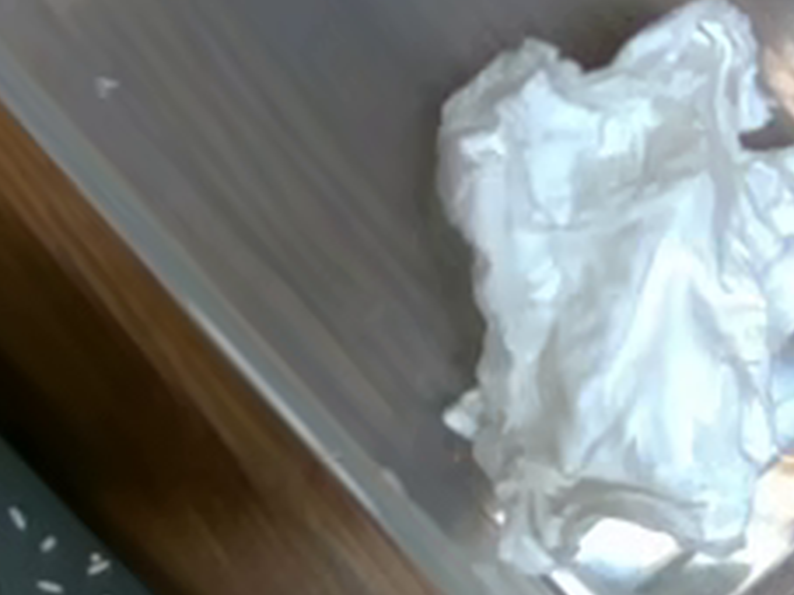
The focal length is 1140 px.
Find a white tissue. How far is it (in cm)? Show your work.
Position in the image: (659, 239)
Opposite edges: (646, 30), (654, 527)
Apparent size = sqrt((654 - 646)^2 + (527 - 30)^2) = 497 px
Actual size: about 11.5 cm
Depth = focal length * actual size / apparent size = 1140 * 11.5 / 497 = 26.4 cm
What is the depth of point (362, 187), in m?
0.306
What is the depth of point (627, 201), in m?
0.262
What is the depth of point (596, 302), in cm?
26.7
